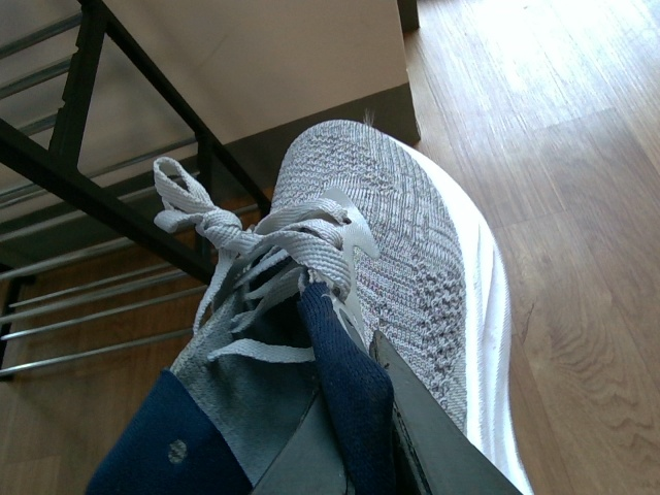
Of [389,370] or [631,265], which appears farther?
[631,265]

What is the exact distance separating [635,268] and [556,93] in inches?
11.94

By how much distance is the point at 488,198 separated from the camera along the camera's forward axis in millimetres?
611

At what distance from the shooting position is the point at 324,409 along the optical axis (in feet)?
0.227

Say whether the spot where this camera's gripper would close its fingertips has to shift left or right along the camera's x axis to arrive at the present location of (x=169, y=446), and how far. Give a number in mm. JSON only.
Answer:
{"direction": "left", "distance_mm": 49}

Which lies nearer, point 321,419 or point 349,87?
point 321,419

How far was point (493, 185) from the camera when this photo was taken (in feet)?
2.023

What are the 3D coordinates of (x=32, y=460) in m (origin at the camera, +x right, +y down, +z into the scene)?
(-0.539, 0.377, 0.738)

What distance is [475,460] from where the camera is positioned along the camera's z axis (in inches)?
2.41

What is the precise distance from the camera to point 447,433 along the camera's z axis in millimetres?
66

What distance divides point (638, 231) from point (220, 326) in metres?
0.613

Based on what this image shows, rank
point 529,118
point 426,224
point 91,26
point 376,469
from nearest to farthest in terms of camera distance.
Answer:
point 376,469 → point 426,224 → point 91,26 → point 529,118

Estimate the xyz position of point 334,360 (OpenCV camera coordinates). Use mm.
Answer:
(1, 19, 73)

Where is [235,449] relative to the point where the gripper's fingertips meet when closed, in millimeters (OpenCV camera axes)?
(-34, 33, 15)

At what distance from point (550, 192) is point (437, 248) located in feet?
1.721

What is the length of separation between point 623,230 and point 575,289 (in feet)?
0.345

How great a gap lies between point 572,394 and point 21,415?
0.955 meters

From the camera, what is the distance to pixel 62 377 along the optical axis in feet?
2.613

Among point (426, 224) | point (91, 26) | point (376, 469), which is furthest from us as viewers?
point (91, 26)

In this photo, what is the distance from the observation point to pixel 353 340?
79mm

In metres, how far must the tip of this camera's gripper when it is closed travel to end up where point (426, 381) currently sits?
0.038

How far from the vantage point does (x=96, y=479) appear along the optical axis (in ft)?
0.336

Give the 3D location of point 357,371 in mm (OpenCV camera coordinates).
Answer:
(5, 21, 70)

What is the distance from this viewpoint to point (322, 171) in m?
0.182

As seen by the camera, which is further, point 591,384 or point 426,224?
point 591,384

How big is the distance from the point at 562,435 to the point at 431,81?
1.904ft

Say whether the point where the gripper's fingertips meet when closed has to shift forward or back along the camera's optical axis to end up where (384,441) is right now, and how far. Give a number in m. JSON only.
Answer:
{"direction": "back", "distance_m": 0.036}
